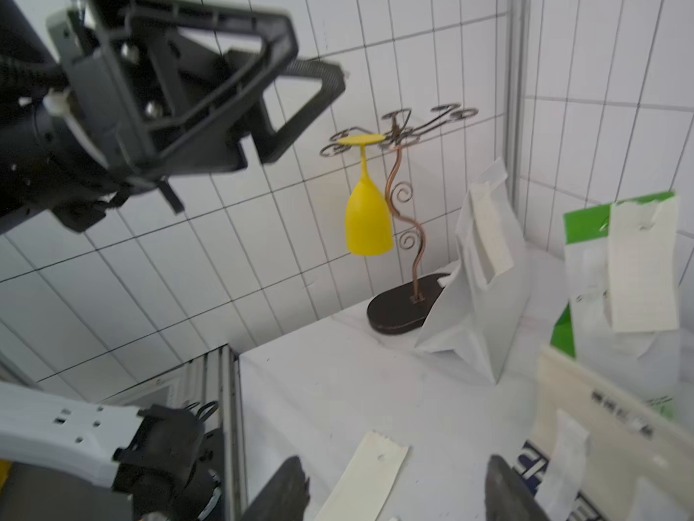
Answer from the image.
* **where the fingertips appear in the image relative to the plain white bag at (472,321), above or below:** below
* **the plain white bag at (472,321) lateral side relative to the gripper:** right
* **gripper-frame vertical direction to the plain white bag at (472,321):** down
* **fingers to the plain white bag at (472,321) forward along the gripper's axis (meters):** 0.355
